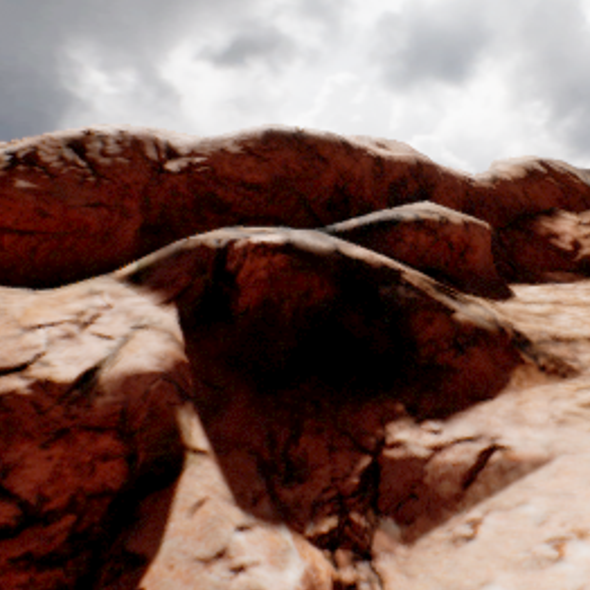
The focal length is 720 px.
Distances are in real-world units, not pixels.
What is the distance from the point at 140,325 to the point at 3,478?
4707 mm

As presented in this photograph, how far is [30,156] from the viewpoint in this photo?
83.2ft

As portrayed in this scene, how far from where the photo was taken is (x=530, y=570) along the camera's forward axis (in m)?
12.9

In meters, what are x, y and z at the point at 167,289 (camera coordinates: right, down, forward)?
(-3.30, -0.28, 20.81)

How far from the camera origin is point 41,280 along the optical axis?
2493 cm

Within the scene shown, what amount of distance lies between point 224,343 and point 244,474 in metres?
4.56

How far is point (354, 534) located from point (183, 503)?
3.34 meters

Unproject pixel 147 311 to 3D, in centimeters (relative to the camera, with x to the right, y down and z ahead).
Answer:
(-364, 31, 1990)

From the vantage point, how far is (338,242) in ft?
71.3

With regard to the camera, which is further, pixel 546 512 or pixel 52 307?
pixel 52 307

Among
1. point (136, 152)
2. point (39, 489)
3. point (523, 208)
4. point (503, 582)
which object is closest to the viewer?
point (503, 582)

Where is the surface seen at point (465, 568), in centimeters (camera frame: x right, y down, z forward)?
(327, 504, 1387)

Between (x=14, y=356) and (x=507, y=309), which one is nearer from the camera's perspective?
(x=14, y=356)

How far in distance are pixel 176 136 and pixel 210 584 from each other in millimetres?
18936

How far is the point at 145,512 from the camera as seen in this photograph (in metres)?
15.2

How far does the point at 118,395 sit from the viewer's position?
16.3m

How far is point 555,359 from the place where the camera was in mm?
19246

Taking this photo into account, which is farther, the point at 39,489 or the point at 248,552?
the point at 39,489

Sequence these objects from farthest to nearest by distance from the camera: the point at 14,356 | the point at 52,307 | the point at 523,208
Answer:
the point at 523,208 > the point at 52,307 > the point at 14,356

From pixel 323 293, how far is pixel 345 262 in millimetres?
1417

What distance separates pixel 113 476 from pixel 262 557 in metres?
3.65

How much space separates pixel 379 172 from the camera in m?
27.1

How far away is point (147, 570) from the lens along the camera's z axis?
46.1ft
